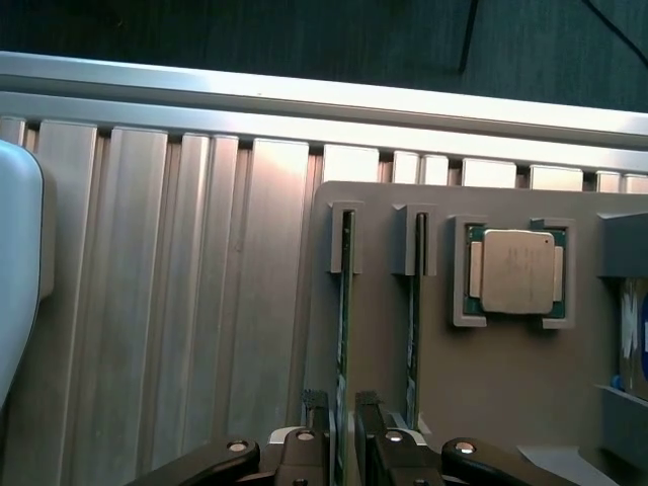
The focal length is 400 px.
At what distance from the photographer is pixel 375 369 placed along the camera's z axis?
213 mm

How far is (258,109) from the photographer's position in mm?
230

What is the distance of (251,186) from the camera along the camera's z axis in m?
0.227

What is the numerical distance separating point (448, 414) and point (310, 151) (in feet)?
0.539

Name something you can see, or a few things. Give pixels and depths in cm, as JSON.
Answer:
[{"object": "dull silver lid", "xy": [516, 269], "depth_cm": 20.4}, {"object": "ram", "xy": [344, 335], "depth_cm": 20.1}]

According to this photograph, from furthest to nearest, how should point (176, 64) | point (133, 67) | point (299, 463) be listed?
point (176, 64)
point (133, 67)
point (299, 463)

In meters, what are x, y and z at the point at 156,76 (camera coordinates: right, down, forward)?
(-0.095, -0.098, 0.226)

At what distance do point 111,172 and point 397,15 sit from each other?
1.103 m

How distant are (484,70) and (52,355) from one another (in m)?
1.198

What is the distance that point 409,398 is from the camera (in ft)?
0.677

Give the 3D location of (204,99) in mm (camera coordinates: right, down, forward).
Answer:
(-68, -85, 228)

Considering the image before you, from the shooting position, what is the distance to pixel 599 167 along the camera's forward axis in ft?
0.761

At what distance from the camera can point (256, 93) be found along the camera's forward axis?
22.7cm

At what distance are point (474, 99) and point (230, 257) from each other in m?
0.168

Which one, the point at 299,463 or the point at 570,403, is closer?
the point at 299,463

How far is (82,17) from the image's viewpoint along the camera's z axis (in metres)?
1.050

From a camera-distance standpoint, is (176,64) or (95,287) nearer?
(95,287)

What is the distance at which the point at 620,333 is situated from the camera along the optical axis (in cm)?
21.4
